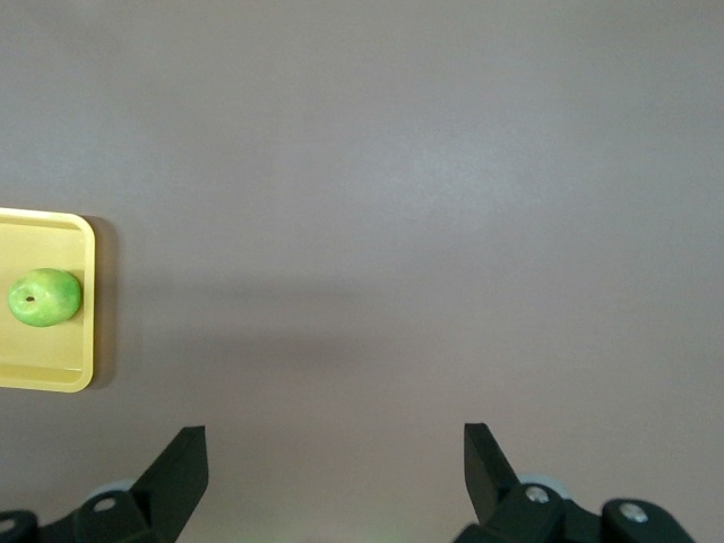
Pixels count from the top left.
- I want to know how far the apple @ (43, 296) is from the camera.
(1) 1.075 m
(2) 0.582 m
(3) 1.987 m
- (2) 0.582 m
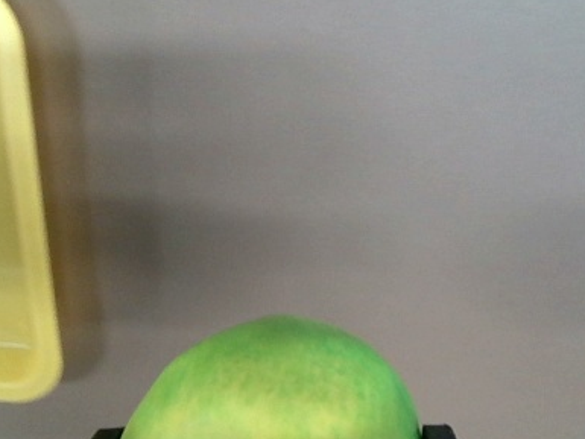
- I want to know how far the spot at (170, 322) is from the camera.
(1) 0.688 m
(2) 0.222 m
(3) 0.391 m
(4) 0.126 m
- (3) 0.391 m
